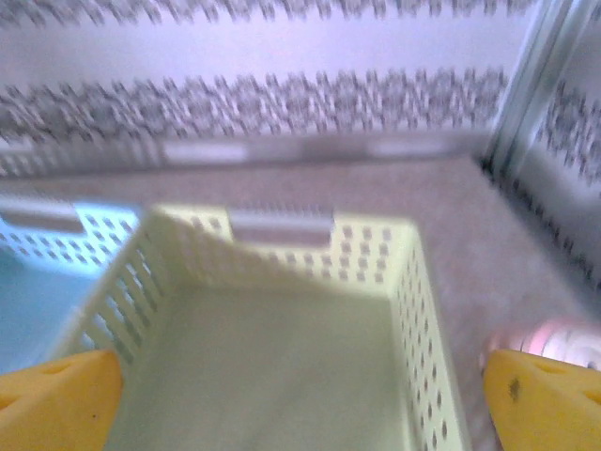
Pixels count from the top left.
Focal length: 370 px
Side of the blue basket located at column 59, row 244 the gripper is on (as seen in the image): right
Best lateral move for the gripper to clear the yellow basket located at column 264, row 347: right.
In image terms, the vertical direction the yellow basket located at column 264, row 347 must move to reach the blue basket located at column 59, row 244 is up.
